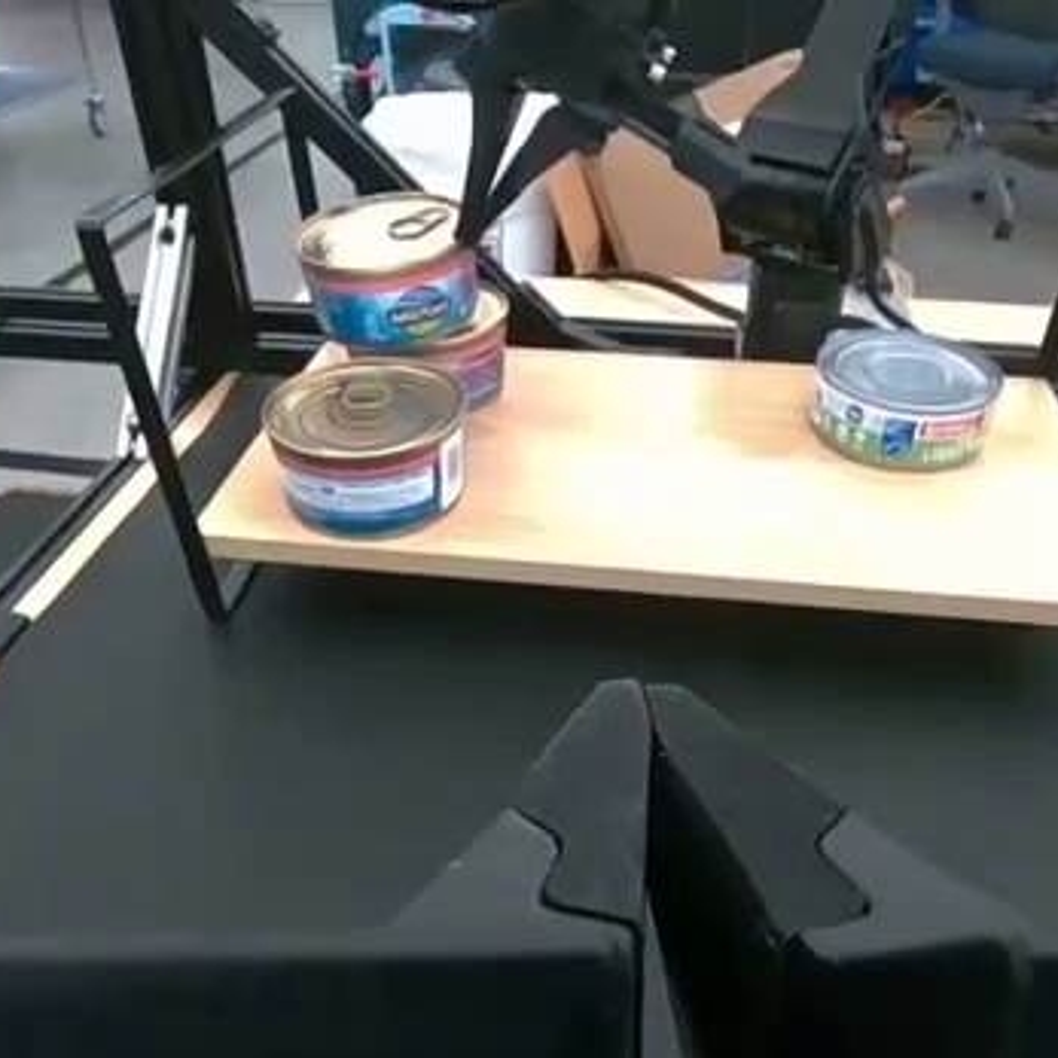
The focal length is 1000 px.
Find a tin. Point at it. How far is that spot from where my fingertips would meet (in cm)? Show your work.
Where the fingertips would meet: at (648, 724), depth ≈ 10.9 cm
Tin: at (358, 416), depth ≈ 41.4 cm
Ahead = object depth − fingertip depth = 41.4 − 10.9 = 30.5 cm
Right of the fingertips ≈ -9.1 cm
Down from the fingertips ≈ -7.6 cm
Total distance = √(ahead² + right² + down²) = √(30.5² + (-9.1)² + (-7.6)²) = 32.7 cm
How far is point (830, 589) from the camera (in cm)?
38.9
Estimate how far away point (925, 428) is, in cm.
43.9
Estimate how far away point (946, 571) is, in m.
0.39
